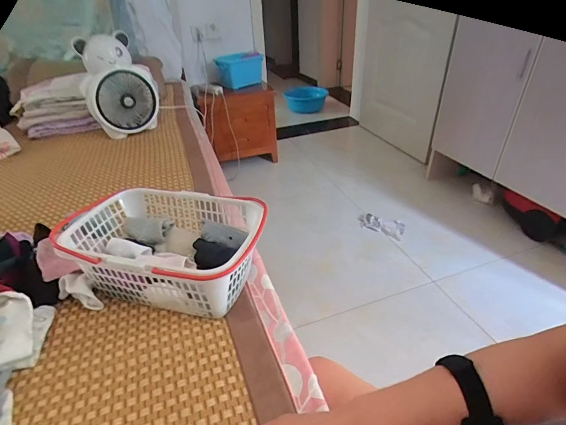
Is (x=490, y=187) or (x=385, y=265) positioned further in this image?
(x=490, y=187)

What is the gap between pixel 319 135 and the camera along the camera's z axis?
94.39 inches

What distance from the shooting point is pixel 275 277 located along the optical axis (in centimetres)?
128.1

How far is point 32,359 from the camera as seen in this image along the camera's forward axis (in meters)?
0.435

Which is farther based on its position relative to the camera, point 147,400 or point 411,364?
point 411,364

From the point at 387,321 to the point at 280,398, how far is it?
825 millimetres

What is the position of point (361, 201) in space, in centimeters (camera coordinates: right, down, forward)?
(41.5, -6.0, 174.5)

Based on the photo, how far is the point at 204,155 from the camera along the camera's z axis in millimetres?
1011

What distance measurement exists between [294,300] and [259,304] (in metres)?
0.760

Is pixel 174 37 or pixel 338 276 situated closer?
pixel 338 276

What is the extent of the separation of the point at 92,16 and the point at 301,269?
64.23 inches

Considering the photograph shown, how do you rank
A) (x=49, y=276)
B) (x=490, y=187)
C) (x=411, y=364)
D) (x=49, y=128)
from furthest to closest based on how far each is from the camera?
(x=490, y=187)
(x=49, y=128)
(x=411, y=364)
(x=49, y=276)

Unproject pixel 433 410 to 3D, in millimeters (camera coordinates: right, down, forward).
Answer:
(138, 180, 301)

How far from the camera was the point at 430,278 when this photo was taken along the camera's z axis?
1281 millimetres

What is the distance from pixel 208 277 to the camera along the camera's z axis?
0.405 meters

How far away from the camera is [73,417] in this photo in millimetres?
377

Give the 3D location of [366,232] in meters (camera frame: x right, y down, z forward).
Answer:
(0.386, 0.094, 1.521)

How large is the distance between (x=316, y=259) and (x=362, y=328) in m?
0.347

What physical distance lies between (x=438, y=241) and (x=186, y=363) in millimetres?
1271

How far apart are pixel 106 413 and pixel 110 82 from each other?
3.442 feet

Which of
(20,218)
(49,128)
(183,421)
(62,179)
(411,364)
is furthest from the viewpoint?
(49,128)

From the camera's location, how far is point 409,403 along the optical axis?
1.010 ft

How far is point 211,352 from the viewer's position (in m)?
0.436
